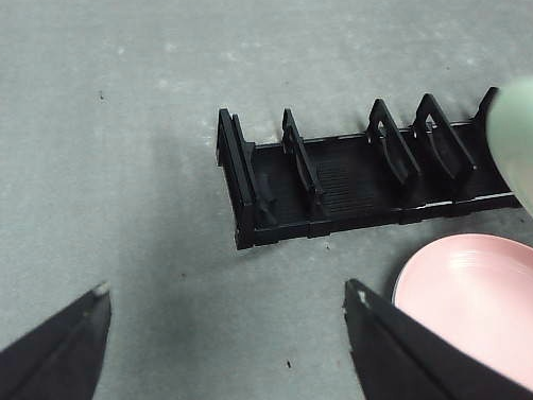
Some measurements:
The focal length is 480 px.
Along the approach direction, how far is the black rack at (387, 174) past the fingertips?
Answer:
Approximately 38.1 cm.
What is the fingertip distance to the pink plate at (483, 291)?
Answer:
The gap is 41.3 cm.
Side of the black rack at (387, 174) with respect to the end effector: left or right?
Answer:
Hmm, right.
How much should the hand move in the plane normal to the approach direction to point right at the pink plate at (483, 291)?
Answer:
It's 23.7 cm right and 18.4 cm down in the gripper's frame.
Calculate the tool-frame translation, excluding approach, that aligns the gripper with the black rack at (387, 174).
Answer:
To line the gripper up with the black rack at (387, 174) in its own frame, it should move 16.8 cm right and 10.3 cm down.
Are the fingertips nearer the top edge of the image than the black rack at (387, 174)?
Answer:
No.
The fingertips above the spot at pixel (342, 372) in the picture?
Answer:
Yes.
